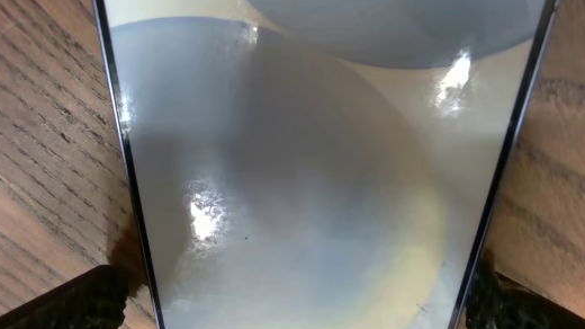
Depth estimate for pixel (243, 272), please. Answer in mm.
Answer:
Looks like 86 millimeters.
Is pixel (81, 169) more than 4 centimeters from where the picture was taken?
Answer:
Yep
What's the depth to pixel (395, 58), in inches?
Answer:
About 2.5 inches.
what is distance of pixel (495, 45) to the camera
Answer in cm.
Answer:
It's 6.2 centimeters away.
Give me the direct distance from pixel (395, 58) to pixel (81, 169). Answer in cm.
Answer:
Just about 7.3 centimeters.
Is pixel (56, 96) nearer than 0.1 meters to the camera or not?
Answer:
Yep
